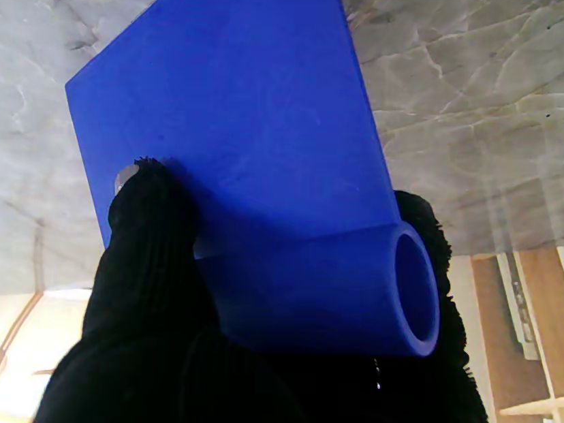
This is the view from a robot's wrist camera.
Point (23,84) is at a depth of 14.2 cm.
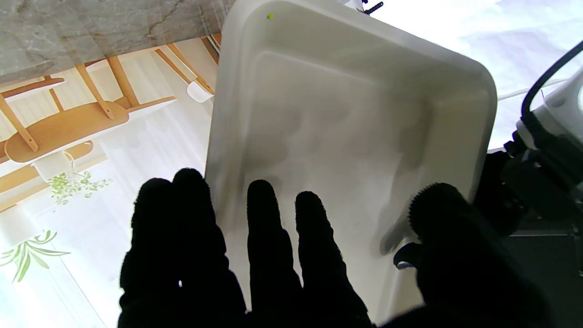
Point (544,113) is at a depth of 16.8 cm.
